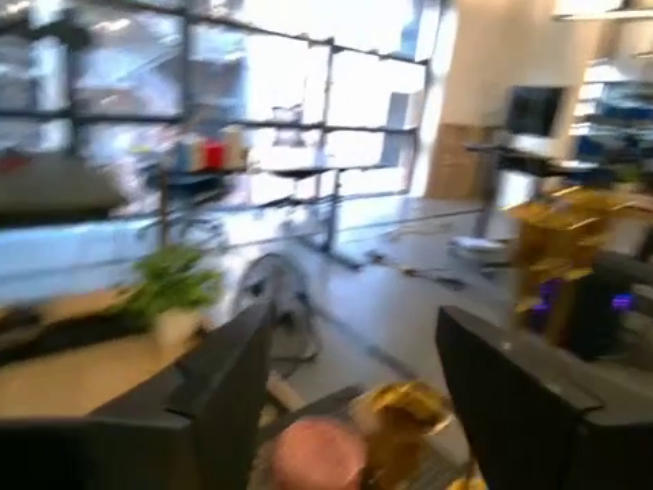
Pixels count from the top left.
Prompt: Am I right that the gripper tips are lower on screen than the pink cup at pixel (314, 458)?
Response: no

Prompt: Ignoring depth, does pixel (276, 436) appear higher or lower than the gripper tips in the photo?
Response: lower

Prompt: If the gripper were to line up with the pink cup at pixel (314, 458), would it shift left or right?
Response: left

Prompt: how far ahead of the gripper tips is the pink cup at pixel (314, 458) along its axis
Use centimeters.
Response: approx. 13.7 centimeters

